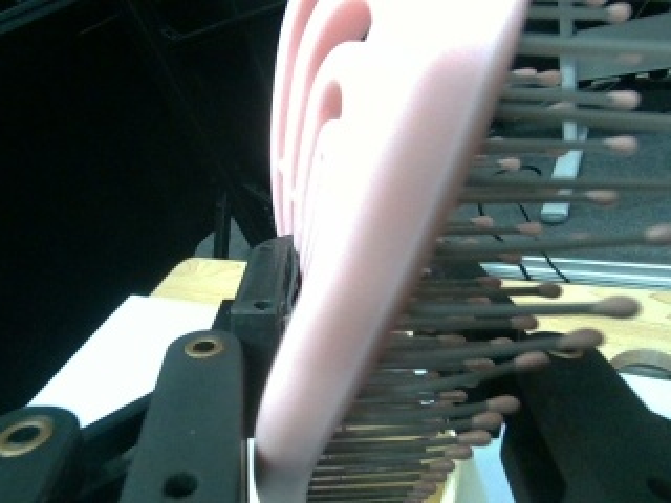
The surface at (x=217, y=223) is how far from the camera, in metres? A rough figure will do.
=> around 1.55 metres
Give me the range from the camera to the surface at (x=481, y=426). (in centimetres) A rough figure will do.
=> around 7 centimetres
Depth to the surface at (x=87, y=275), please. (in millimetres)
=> around 1144 millimetres
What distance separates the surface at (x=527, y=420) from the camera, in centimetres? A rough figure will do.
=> around 7 centimetres
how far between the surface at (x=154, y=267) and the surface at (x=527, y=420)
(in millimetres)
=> around 1411 millimetres
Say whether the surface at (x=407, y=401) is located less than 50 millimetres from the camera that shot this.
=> no
